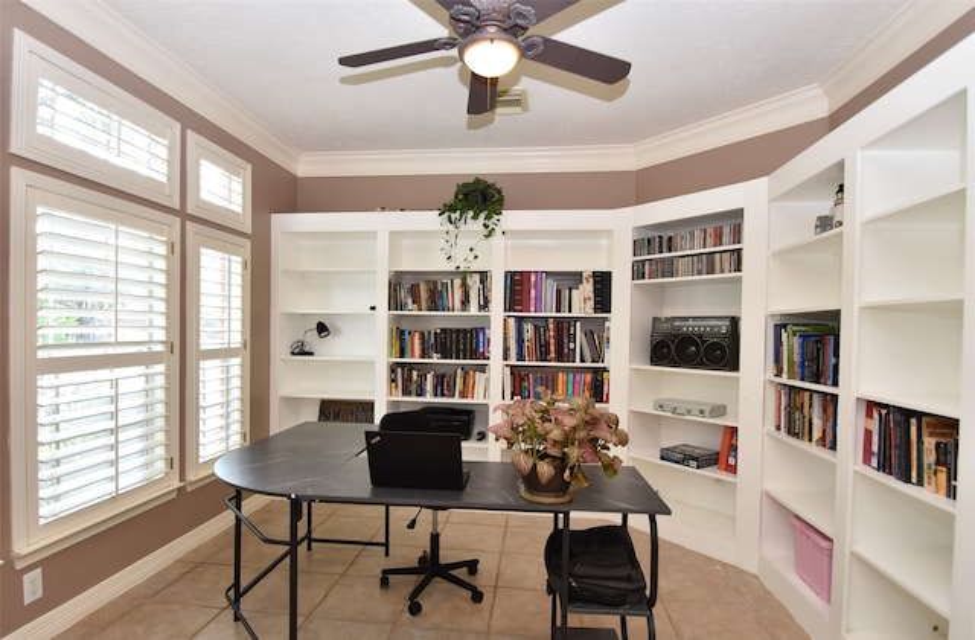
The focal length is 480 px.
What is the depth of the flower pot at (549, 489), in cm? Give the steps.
Endpoints: (519, 489), (573, 489)
True size ≈ 19.1 cm
Size in pixels = 573 - 519 = 54 px
Distance from the camera = focal length × true size / size in pixels = 480 × 19.1 / 54 = 169.8 cm
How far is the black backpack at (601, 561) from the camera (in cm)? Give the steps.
Endpoints: (544, 565), (640, 566)
True size ≈ 34.0 cm
Size in pixels = √((640 - 544)² + (566 - 565)²) = 96 px
Distance from the camera = focal length × true size / size in pixels = 480 × 34.0 / 96 = 170.0 cm
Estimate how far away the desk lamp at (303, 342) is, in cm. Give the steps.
Endpoints: (292, 355), (326, 323)
True size ≈ 39.0 cm
Size in pixels = √((326 - 292)² + (355 - 323)²) = 47 px
Distance from the camera = focal length × true size / size in pixels = 480 × 39.0 / 47 = 398.3 cm
